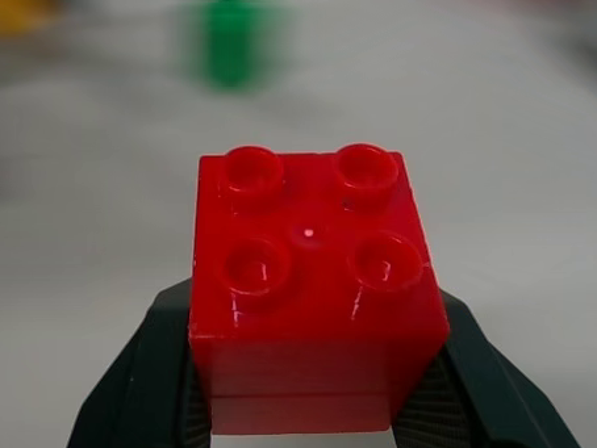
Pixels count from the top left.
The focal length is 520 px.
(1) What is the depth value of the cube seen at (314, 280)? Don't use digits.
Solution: Seven centimetres.
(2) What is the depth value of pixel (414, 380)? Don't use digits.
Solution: Seven centimetres.
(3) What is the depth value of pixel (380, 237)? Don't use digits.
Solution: Seven centimetres.
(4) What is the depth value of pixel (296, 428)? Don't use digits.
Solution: Eight centimetres.
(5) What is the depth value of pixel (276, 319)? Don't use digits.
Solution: Six centimetres.
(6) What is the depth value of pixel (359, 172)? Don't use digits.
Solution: Eight centimetres.
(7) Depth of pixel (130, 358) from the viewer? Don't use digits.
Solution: Seven centimetres.
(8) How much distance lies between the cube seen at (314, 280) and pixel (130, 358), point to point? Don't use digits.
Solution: Three centimetres.
